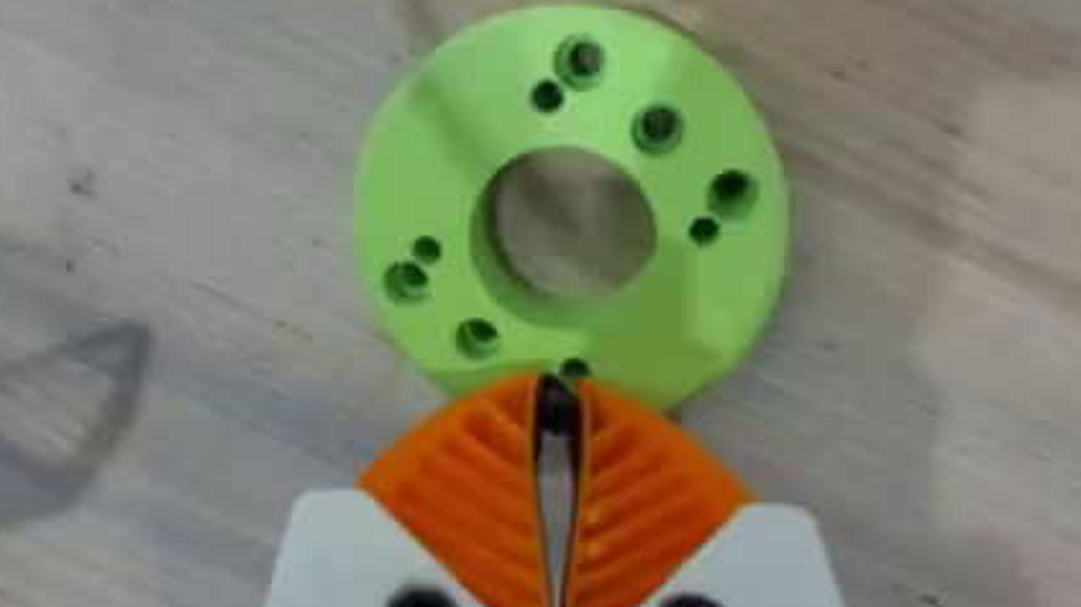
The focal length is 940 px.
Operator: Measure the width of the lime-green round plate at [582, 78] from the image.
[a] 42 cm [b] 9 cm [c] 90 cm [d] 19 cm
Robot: [b]
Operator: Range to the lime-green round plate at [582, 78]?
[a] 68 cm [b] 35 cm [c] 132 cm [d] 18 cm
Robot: [d]
